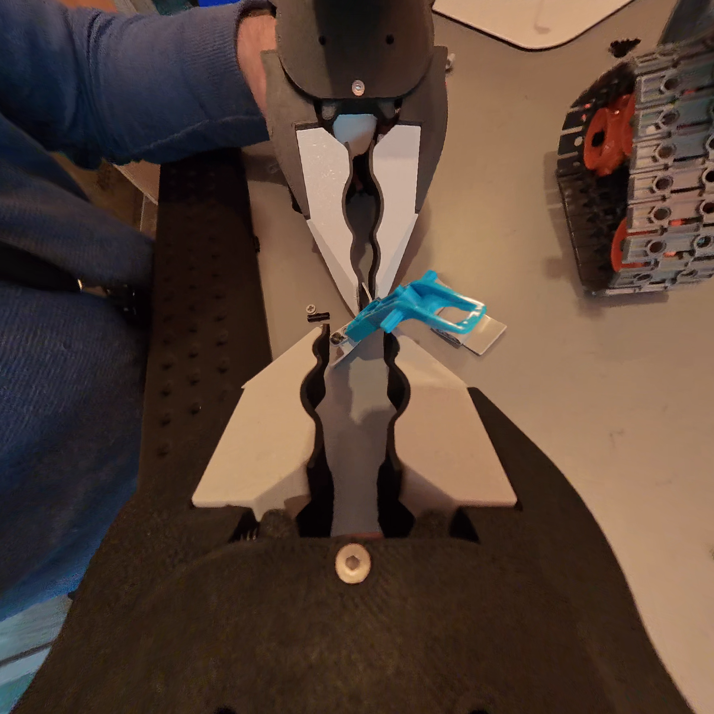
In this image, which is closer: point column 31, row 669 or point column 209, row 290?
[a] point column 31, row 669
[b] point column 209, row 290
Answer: [b]
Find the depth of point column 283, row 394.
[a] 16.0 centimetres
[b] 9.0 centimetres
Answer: [b]
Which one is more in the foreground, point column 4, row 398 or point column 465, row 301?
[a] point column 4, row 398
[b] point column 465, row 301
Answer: [b]
